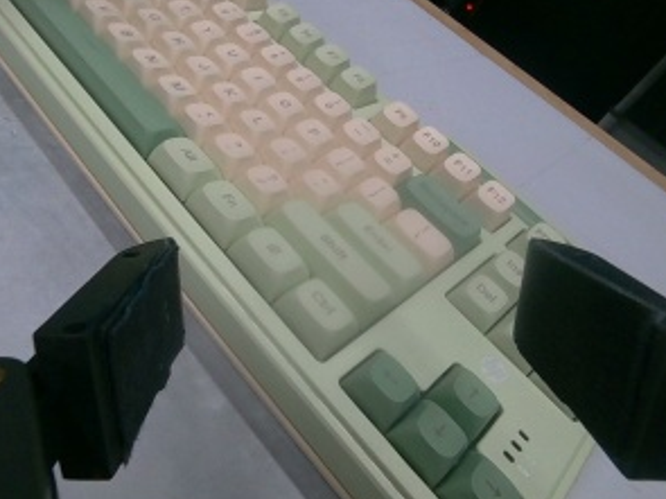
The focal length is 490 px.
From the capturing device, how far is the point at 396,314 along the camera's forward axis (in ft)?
0.536

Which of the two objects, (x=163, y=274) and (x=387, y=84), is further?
(x=387, y=84)

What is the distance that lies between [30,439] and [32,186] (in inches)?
5.75

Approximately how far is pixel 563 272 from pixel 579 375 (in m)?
0.019

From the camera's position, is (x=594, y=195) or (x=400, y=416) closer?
(x=400, y=416)

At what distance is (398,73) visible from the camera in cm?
35.0

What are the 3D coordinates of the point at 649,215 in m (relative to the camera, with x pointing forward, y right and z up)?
(0.355, 0.223, 0.024)

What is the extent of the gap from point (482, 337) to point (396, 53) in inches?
10.66

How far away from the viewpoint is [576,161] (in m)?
0.366

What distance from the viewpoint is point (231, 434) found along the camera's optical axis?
14.1cm

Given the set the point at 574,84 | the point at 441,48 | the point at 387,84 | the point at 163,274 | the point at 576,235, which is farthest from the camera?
the point at 574,84

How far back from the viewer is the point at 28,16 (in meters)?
0.196

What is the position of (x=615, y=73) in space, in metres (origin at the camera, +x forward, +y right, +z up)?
(1.487, 0.833, 0.521)

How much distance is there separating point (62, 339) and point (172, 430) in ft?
0.275

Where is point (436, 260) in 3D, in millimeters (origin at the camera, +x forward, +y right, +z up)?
(180, 37, -4)

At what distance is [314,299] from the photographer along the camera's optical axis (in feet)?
0.486

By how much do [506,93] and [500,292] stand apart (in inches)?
10.89

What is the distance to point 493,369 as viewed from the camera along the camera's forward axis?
0.535ft

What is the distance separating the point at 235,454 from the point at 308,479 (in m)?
0.022

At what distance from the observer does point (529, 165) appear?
33.3 centimetres

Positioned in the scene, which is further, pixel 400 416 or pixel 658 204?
pixel 658 204

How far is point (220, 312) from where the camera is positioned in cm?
14.8

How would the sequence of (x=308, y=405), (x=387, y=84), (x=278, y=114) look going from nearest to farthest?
(x=308, y=405)
(x=278, y=114)
(x=387, y=84)
